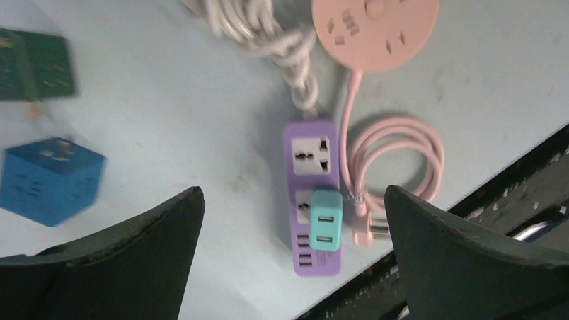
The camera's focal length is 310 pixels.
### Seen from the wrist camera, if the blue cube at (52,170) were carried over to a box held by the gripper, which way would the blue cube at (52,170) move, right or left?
right

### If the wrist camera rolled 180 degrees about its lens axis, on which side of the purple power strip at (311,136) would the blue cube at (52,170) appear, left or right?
right

